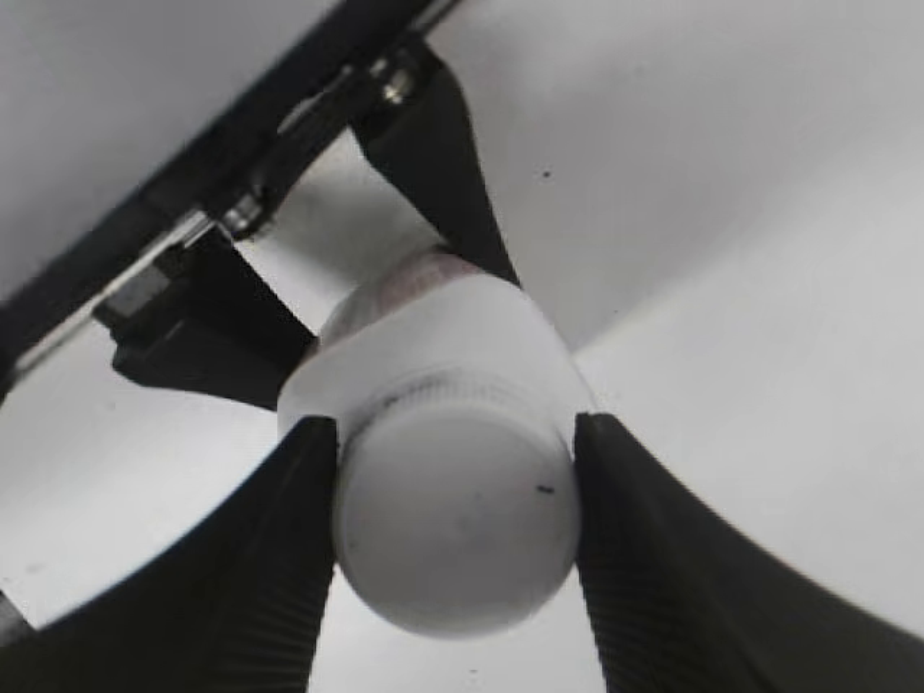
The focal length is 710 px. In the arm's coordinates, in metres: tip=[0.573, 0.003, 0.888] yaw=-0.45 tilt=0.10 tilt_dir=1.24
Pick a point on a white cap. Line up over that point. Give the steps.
White cap: pixel (455, 521)
Going straight down, the gripper lands at: (458, 468)
Gap right in the image ≈ -0.001 m
Gap up in the image ≈ -0.002 m
Image right, in the arm's axes = (cos(yaw), sin(yaw)) = (cos(-0.45), sin(-0.45)) = (0.900, -0.435)
Image up, in the arm's axes = (-sin(yaw), cos(yaw)) = (0.435, 0.900)
Move = gap right × image right + gap up × image up = -0.001 × (0.900, -0.435) + (-0.002) × (0.435, 0.900) = (-0.002, -0.001) m
Target = tip + move = (0.573, 0.003) + (-0.002, -0.001) = (0.571, 0.002) m
Length of the move = √((-0.002)² + (-0.001)²) = 0.002 m
Lined up before moving (within 0.02 m)? 0.002 < 0.02, so yes
